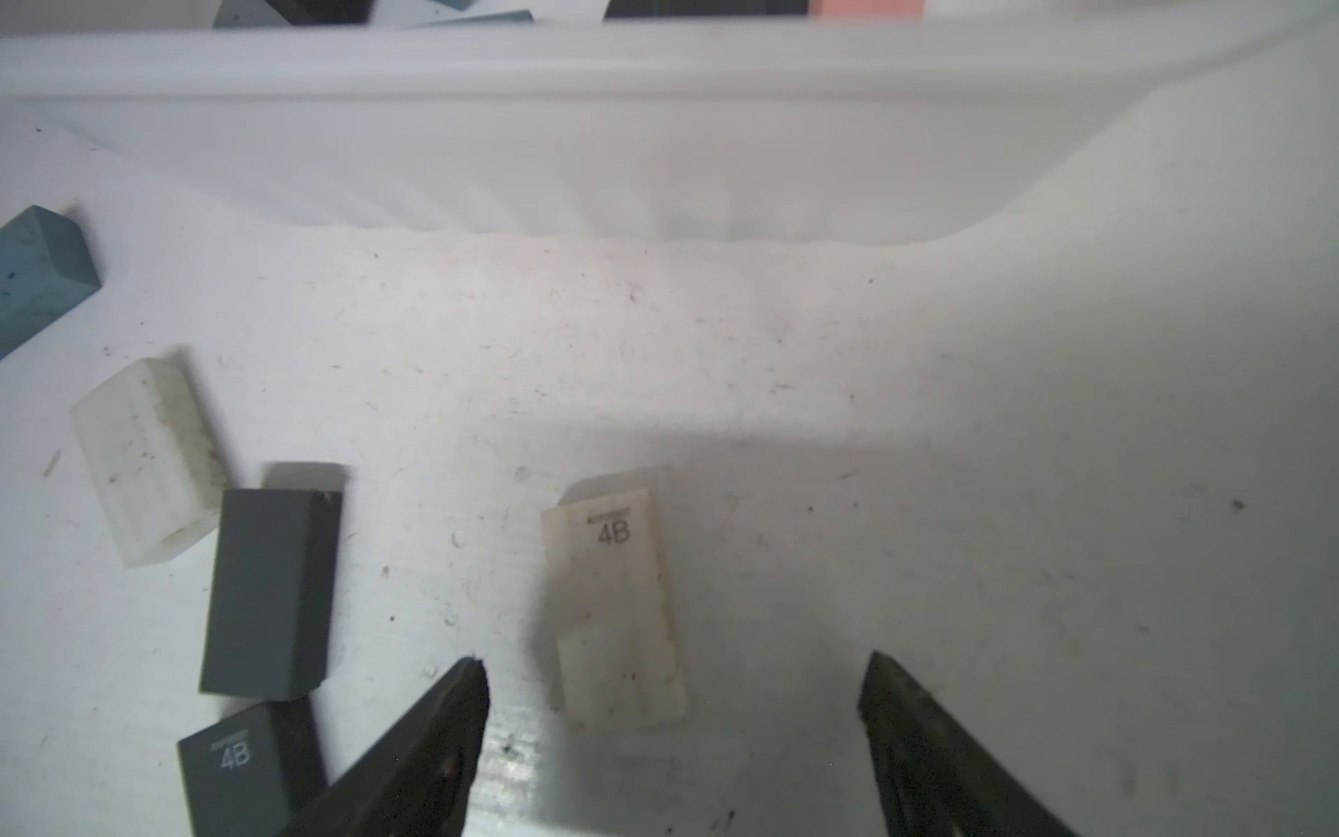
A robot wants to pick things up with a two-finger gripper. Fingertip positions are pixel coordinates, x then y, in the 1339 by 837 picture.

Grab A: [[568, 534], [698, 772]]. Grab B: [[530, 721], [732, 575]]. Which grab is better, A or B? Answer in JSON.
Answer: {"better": "B", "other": "finger_hits_object"}

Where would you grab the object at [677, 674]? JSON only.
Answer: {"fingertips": [[518, 620], [720, 581]]}

